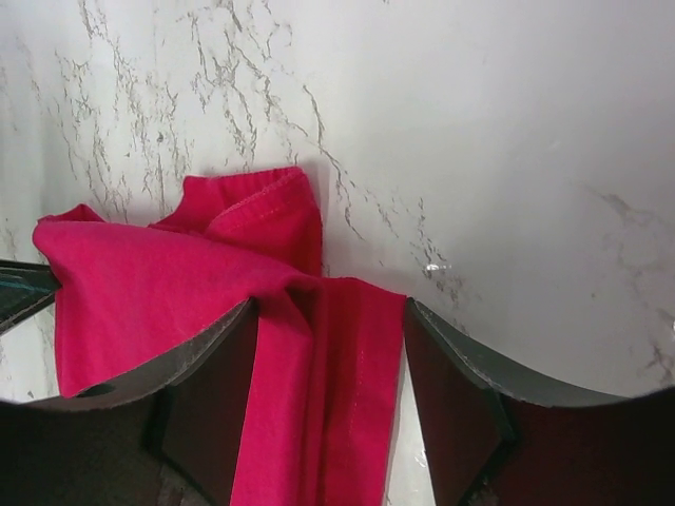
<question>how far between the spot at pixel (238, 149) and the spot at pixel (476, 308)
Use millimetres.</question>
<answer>approximately 132 millimetres</answer>
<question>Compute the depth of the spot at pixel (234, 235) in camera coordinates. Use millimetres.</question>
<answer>approximately 181 millimetres</answer>
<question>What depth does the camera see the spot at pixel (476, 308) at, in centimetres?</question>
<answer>approximately 13.9 centimetres</answer>
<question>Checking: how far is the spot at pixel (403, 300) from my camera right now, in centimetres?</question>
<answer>approximately 15.4 centimetres</answer>
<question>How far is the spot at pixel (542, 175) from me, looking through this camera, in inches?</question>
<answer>approximately 4.9 inches</answer>
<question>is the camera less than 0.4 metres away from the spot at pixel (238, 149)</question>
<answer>yes</answer>
